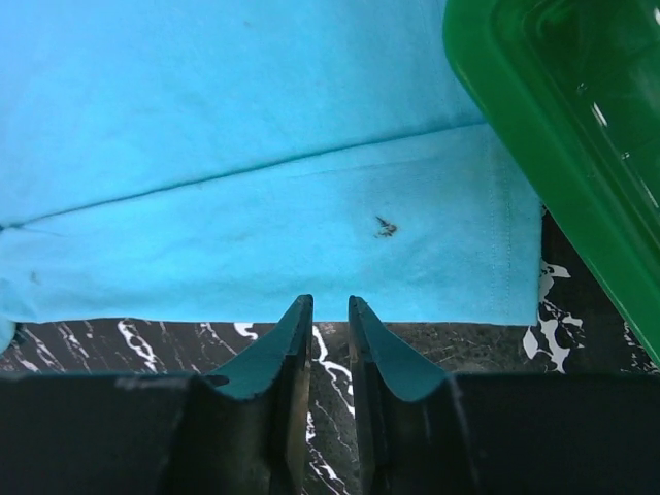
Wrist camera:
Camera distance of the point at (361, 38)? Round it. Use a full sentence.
The camera sees the point at (361, 38) at a depth of 0.16 metres.

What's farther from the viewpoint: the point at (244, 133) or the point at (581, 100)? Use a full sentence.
For the point at (244, 133) versus the point at (581, 100), the deeper object is the point at (244, 133).

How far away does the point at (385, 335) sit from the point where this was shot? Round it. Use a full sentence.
Seen from the camera, the point at (385, 335) lies at a depth of 0.10 metres.

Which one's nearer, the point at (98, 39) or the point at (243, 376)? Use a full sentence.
Of the point at (98, 39) and the point at (243, 376), the shallower in depth is the point at (243, 376).

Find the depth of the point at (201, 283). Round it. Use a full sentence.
The camera's distance to the point at (201, 283) comes out to 0.27 metres.

